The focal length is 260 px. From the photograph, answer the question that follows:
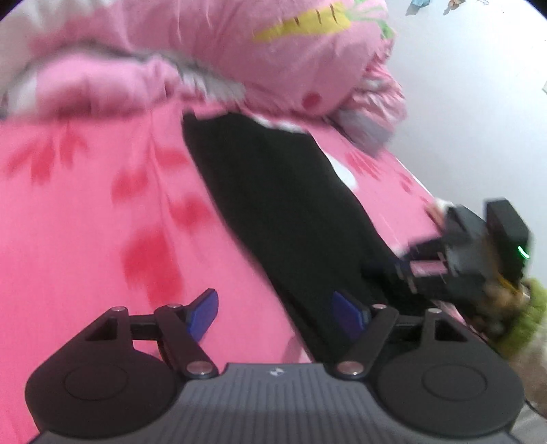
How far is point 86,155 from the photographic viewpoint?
223mm

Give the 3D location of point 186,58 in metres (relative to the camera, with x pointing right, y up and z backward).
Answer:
(-0.148, 0.294, -0.336)

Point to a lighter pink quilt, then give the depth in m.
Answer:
(239,68), 0.383 m

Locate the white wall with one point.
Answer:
(479, 102)

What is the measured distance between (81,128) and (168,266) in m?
0.238

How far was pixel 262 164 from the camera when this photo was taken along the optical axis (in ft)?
1.021

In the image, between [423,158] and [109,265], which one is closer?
[109,265]

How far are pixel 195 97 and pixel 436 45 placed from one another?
1.527 metres

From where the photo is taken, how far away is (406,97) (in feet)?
3.961

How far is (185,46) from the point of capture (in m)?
0.308

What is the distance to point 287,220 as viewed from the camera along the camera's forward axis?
0.260 m

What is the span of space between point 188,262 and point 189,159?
148 millimetres

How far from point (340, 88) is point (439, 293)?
19.06 inches

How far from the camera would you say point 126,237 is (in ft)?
0.625

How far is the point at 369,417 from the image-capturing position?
0.041 m

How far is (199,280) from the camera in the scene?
0.195 meters

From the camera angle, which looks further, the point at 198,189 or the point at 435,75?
the point at 435,75

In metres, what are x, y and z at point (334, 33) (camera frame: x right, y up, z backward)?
(0.110, 0.370, -0.355)

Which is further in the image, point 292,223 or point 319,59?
point 319,59
